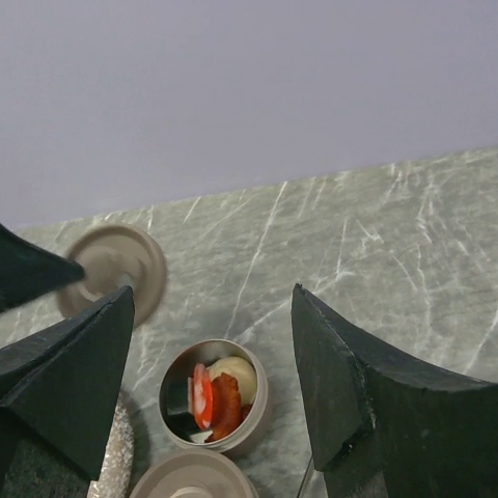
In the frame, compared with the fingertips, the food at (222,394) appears lower.
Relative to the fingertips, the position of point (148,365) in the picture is lower.
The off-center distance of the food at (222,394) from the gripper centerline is 0.003 meters to the right.
